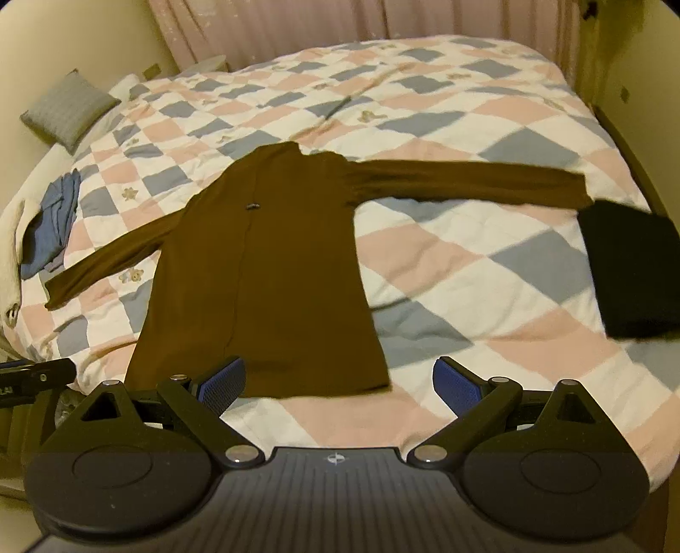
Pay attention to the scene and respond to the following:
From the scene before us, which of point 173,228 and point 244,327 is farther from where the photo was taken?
point 173,228

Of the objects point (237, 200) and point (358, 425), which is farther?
point (237, 200)

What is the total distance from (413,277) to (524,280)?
17.4 cm

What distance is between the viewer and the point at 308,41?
4.905 ft

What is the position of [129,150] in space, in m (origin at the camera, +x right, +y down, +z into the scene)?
(-0.774, -0.514, 0.902)

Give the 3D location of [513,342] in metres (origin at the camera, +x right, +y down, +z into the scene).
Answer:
(0.241, 0.072, 0.397)

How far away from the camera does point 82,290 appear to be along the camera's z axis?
632mm

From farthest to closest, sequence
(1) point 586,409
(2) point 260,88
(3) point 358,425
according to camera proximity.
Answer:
(2) point 260,88 → (3) point 358,425 → (1) point 586,409

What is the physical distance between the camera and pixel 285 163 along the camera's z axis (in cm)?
66.5

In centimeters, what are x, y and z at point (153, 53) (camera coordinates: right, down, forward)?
(-126.2, -160.0, 142.5)

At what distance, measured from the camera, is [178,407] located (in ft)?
0.24

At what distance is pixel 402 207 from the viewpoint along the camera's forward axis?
54.1 cm

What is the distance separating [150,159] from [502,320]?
108.3 centimetres

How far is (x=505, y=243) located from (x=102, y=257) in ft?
2.96

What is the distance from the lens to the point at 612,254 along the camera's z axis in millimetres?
392

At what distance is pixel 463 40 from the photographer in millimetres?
920

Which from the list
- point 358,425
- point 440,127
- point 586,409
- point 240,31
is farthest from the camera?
point 240,31

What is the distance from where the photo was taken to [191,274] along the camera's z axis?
0.55 meters

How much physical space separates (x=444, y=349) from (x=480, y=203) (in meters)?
0.28

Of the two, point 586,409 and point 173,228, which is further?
point 173,228

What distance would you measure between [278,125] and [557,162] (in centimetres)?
70.1

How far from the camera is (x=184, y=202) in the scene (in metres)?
0.72

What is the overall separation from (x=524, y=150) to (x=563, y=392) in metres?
0.63
